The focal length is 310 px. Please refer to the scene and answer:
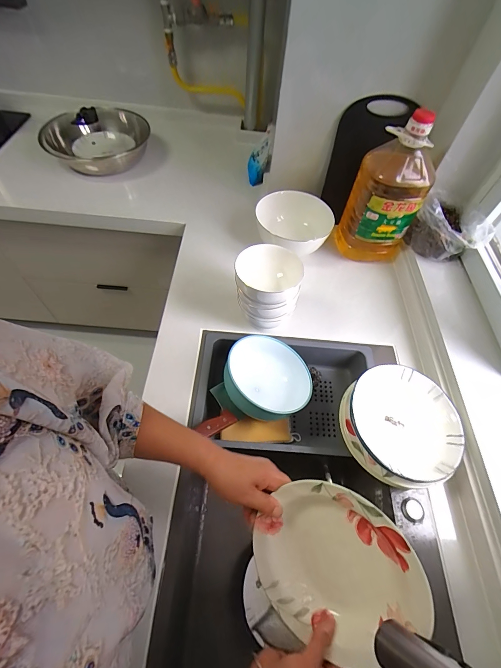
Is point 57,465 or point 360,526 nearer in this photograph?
point 57,465

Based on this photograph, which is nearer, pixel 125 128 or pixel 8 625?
pixel 8 625

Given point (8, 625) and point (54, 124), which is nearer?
point (8, 625)

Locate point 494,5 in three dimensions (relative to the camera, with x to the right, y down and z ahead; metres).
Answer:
(0.454, -0.611, 0.575)

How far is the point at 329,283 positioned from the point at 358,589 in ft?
2.343

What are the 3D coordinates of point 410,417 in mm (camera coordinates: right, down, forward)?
(296, 155, 574)

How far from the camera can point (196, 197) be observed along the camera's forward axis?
3.904 ft

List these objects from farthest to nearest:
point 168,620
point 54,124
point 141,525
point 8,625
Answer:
1. point 54,124
2. point 168,620
3. point 141,525
4. point 8,625

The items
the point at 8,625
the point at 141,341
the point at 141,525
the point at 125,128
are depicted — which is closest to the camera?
the point at 8,625

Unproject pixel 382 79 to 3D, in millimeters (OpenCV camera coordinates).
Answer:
(390, -751, 915)

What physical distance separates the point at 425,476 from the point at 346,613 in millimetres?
232

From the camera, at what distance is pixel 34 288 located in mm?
1214

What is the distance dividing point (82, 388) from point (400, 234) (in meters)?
0.793

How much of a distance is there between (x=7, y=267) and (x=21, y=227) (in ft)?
0.757

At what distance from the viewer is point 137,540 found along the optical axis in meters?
0.327

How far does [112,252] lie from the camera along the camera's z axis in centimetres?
108.3

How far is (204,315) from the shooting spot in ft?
2.512

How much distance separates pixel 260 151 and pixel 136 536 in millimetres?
1067

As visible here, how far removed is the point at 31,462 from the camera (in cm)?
23.4

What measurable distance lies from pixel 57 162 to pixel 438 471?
4.209 ft

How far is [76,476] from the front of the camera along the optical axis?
265 millimetres

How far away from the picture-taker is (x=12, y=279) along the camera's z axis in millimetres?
1165

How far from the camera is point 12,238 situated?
1.014 meters
